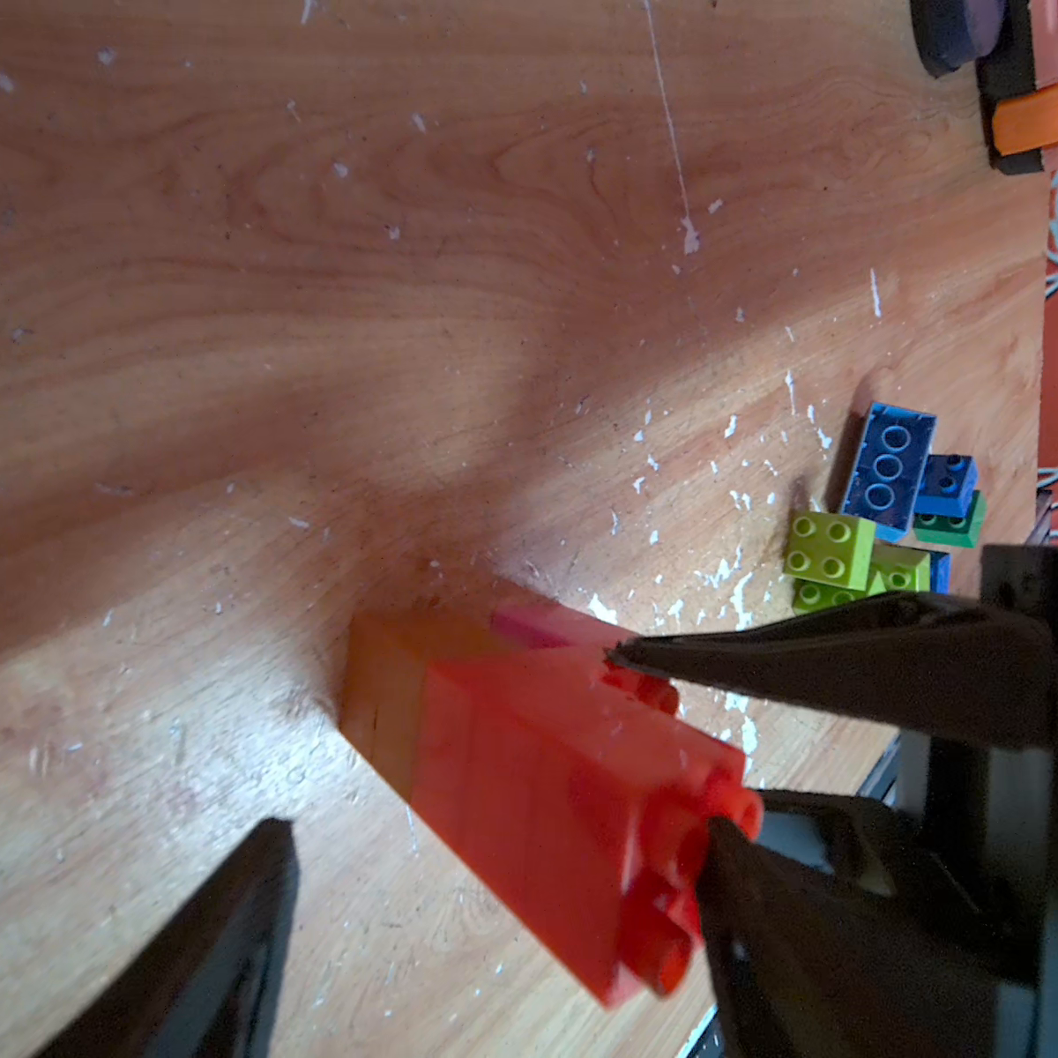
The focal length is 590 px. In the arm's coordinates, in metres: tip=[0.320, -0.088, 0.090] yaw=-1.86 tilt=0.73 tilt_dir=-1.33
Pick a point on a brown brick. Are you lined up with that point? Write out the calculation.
Brown brick: at (392, 697)
Where the gripper would land if lowered straight down: (317, 691)
Gap right in the picture ≈ 0.011 m
Gap up in the picture ≈ 0.003 m
Picture right, in the arm's axes = (cos(yaw), sin(yaw)) = (cos(-1.86), sin(-1.86)) = (-0.285, -0.958)
Picture up, in the arm's axes = (-sin(yaw), cos(yaw)) = (0.958, -0.285)
Move = gap right × picture right + gap up × picture up = 0.011 × (-0.285, -0.958) + 0.003 × (0.958, -0.285) = (0.000, -0.011) m
Target = tip + move = (0.320, -0.088) + (0.000, -0.011) = (0.320, -0.099) m
Distance to move = √(0.000² + (-0.011)²) = 0.011 m
Lined up (within 0.02 m)? 0.011 < 0.02, so yes
